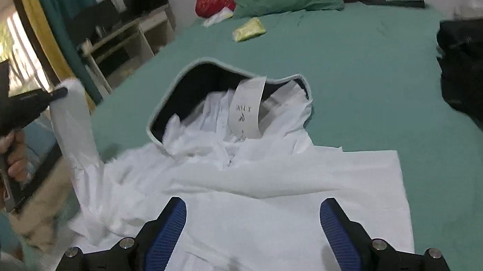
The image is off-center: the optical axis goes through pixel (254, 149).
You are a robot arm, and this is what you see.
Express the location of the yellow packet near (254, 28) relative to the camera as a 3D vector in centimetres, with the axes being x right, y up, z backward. [-0.4, 38.8, -62.6]
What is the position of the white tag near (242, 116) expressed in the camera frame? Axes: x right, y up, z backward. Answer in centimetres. [-1.7, 3.9, -28.6]
